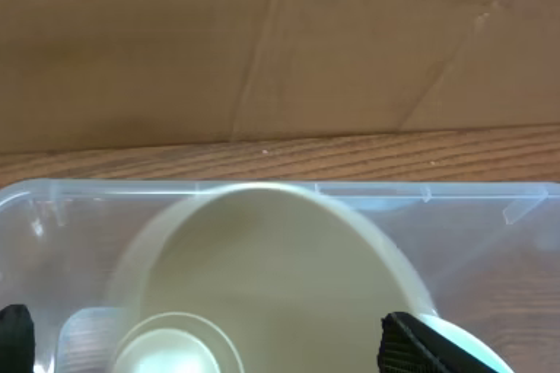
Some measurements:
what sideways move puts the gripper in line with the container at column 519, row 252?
15.6 cm to the right

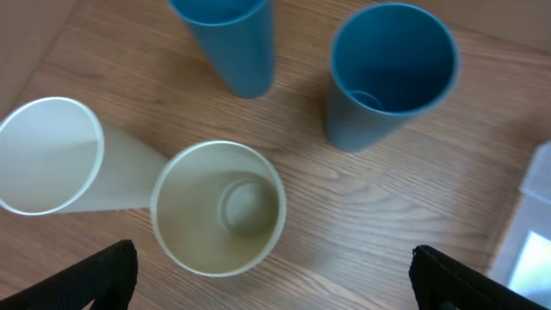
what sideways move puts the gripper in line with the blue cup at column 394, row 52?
10.9 cm to the right

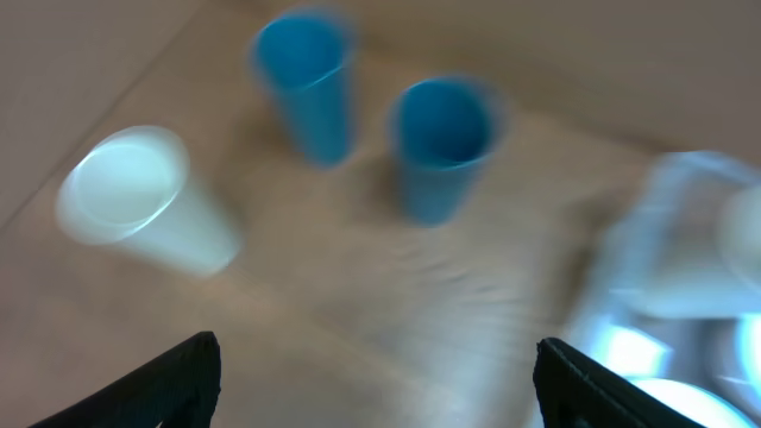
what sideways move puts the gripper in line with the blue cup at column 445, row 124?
6.3 cm to the right

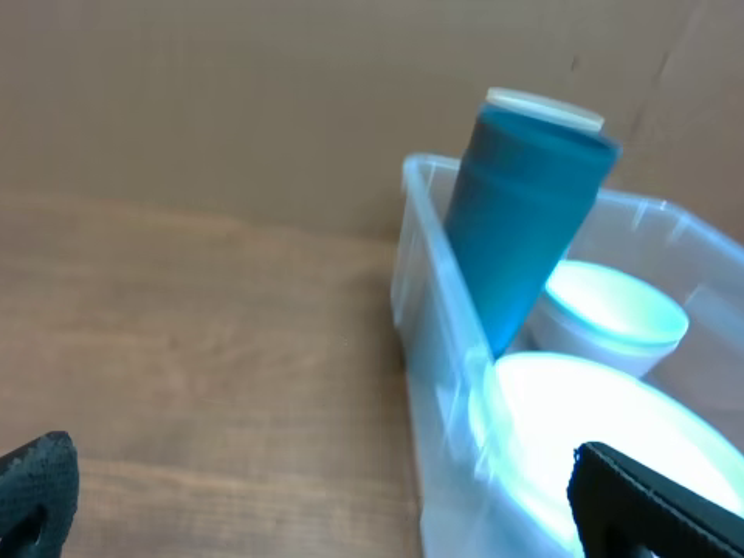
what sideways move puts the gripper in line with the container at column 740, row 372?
32.8 cm to the right

